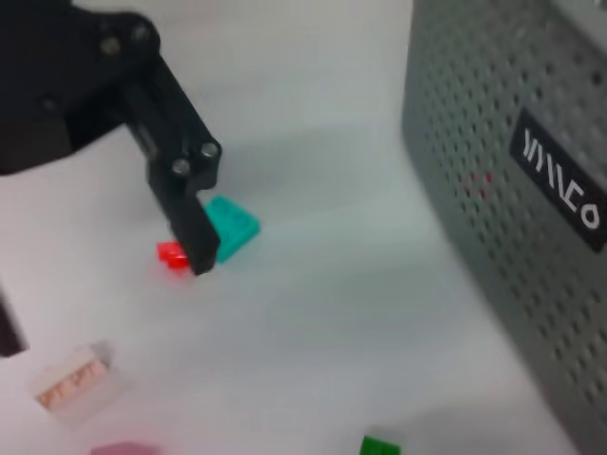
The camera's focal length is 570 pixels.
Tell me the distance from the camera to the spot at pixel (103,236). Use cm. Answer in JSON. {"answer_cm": 32.4}
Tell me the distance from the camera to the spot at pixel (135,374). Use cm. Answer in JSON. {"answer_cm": 27.4}
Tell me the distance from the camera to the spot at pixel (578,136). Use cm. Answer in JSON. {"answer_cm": 18.4}
